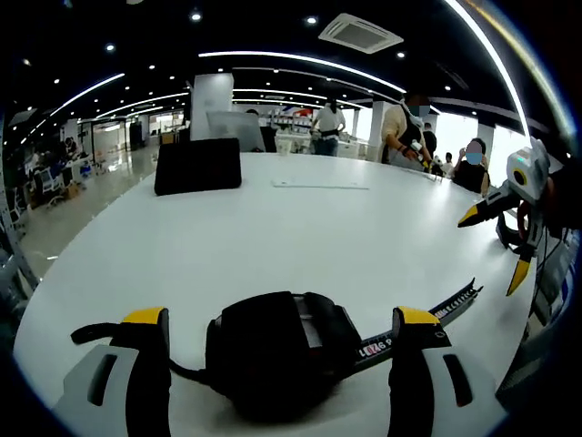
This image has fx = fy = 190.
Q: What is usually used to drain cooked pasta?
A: A colander
Q: I wonder if the point at <154, 119> is further away from the camera than the tape measure at <277, 350>. (Y/N)
A: Y
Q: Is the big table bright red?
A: No, it's white.
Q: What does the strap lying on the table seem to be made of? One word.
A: Fabric
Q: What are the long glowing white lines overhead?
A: Ceiling lights
